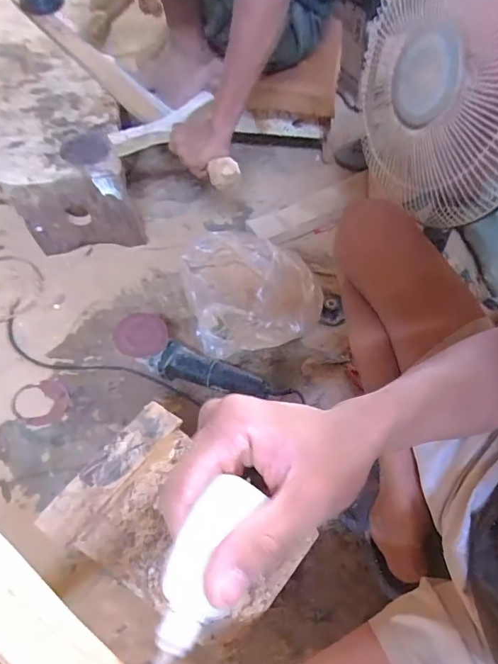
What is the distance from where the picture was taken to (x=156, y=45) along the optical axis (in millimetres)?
1575

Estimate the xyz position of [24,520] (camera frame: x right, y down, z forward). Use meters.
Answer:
(-0.416, 0.362, 0.808)

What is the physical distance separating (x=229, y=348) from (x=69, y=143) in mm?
493

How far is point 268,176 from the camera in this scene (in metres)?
1.231

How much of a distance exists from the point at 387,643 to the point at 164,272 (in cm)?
91.9

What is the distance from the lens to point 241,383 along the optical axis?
0.870 meters

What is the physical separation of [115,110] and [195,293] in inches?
16.48

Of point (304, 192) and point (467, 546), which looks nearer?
point (467, 546)

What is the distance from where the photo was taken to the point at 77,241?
1.122 meters

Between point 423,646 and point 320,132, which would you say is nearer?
point 423,646

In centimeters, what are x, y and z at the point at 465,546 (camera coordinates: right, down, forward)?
(22.8, 22.4, 38.5)

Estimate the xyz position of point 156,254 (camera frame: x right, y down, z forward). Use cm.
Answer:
(-20.3, -15.4, 112.7)

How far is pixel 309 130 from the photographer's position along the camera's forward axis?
120.4 centimetres

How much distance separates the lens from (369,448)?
0.229m

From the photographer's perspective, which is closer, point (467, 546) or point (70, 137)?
point (467, 546)

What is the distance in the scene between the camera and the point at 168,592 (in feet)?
0.569

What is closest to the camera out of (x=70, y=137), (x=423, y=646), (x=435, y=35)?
(x=423, y=646)

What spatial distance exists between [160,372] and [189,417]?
0.340ft

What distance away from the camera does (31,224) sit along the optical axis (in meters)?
1.063

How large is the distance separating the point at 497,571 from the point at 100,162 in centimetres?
98.1

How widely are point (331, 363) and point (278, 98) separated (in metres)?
0.582

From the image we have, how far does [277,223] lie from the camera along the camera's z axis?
1.104m

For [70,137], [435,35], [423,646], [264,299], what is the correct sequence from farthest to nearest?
[70,137] > [264,299] > [435,35] > [423,646]
